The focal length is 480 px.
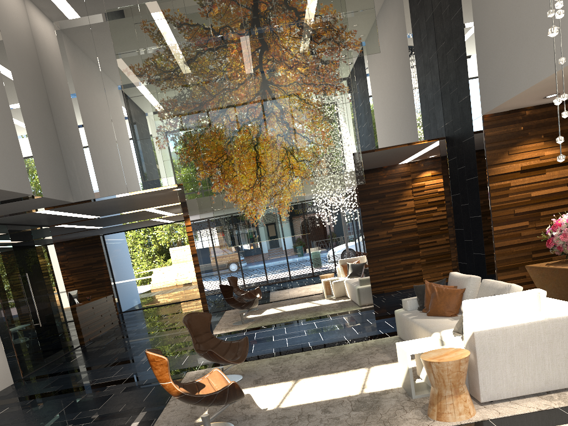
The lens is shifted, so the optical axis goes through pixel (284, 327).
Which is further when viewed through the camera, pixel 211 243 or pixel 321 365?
pixel 211 243

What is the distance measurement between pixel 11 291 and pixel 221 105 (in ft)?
17.1

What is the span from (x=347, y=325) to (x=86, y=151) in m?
5.13

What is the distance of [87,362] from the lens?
9.07m

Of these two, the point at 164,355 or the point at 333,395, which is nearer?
the point at 333,395

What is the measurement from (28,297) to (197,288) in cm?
816

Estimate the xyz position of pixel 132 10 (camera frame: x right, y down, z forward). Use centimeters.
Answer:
(-205, -429, 647)

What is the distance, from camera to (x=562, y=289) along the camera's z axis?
6.51m

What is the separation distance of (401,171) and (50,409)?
27.9 feet

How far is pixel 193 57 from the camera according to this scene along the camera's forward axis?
6600 mm

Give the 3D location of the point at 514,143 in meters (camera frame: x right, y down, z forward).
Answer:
(3.12, -2.50, 6.47)

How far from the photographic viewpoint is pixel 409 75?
24.8 feet

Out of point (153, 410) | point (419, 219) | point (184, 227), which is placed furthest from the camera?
point (184, 227)

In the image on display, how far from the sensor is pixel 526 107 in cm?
638

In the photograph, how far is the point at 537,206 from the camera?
663 centimetres

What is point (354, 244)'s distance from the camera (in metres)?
8.04

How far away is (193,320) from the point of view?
6.22 meters

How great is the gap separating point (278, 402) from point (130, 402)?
211 centimetres

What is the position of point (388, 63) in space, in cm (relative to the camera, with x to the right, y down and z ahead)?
(164, -416, 753)

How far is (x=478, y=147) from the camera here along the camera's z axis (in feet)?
21.9

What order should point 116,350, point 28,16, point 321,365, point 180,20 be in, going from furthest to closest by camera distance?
point 116,350 → point 28,16 → point 180,20 → point 321,365

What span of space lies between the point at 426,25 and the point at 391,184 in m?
3.60

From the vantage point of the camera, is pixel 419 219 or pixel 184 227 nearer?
pixel 419 219
